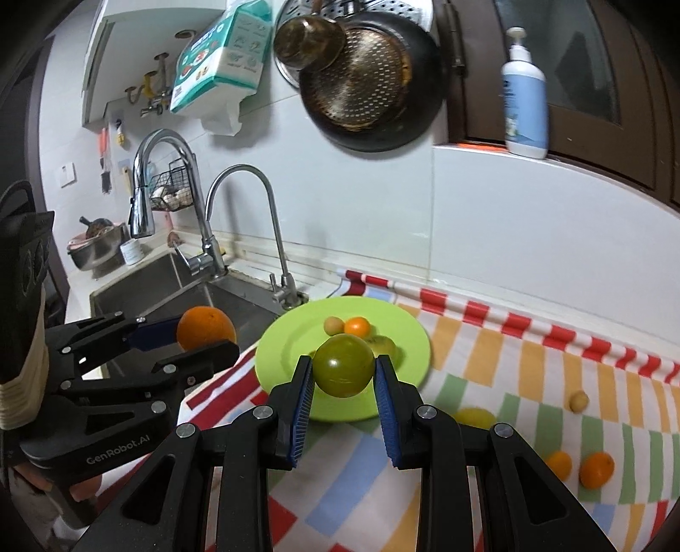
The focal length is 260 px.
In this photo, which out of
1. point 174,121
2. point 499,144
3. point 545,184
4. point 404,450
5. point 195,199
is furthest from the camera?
point 174,121

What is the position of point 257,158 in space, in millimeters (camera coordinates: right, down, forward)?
(-185, -285, 486)

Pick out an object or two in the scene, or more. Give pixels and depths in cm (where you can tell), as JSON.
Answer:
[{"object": "pale fruit", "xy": [579, 400]}, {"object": "plate", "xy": [279, 339], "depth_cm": 35.4}, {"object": "yellow fruit", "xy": [475, 417], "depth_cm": 23.4}, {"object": "green fruit", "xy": [343, 364], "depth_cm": 10.8}]

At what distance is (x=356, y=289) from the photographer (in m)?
0.474

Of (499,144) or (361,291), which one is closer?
(499,144)

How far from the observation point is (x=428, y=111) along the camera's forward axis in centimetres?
26.2

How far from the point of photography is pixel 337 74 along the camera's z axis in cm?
26.3

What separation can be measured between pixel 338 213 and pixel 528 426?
0.428m

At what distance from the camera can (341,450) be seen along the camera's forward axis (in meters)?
0.224

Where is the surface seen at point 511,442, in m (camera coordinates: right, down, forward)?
(0.050, 0.045, 0.057)

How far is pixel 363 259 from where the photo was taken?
461 millimetres

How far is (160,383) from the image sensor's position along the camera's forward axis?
0.311 ft

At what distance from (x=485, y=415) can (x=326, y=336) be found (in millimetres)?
236

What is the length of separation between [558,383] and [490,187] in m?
0.274

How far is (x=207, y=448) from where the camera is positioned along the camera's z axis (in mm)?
62

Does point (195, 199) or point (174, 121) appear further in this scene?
point (174, 121)

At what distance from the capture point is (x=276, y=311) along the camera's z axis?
468 millimetres

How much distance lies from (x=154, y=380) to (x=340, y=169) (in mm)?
396
